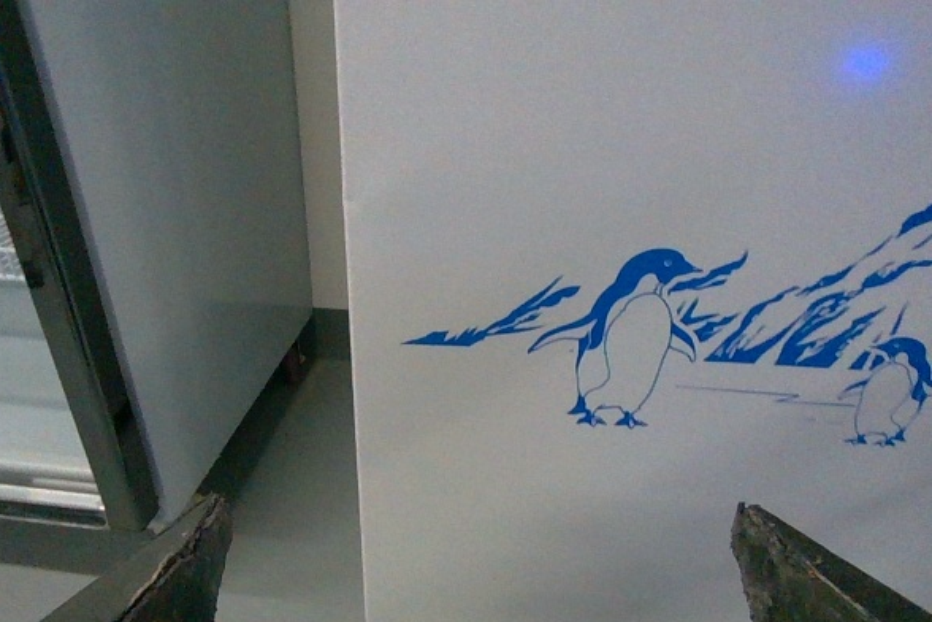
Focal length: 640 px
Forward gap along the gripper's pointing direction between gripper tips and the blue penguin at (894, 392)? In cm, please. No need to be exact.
approximately 23 cm
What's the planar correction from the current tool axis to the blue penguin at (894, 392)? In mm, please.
right 263 mm, then down 112 mm
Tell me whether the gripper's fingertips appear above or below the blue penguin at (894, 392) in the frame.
below
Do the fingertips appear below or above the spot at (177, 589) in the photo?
above
